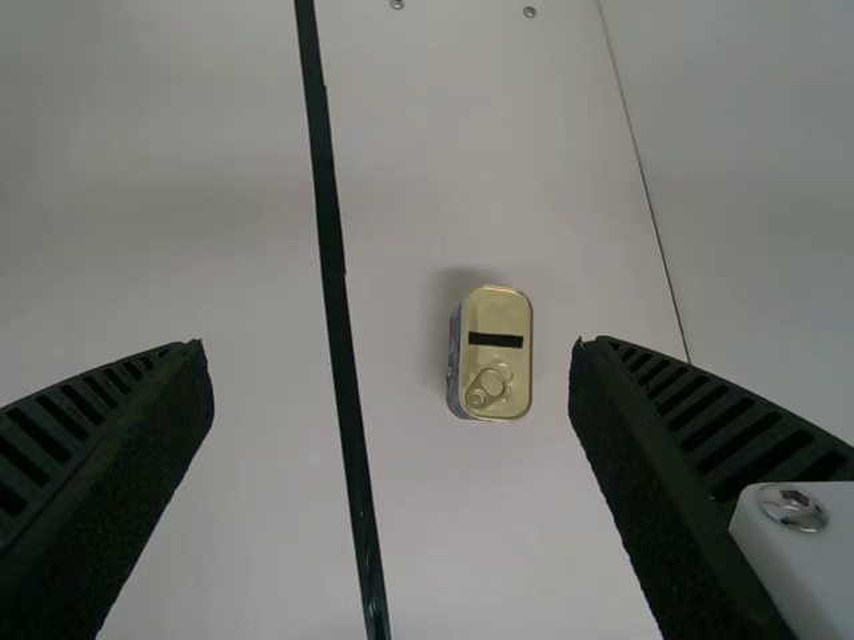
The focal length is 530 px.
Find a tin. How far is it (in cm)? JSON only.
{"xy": [490, 350], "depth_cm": 39.2}
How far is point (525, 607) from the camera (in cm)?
39.4
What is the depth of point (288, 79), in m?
0.459
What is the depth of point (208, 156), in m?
0.425
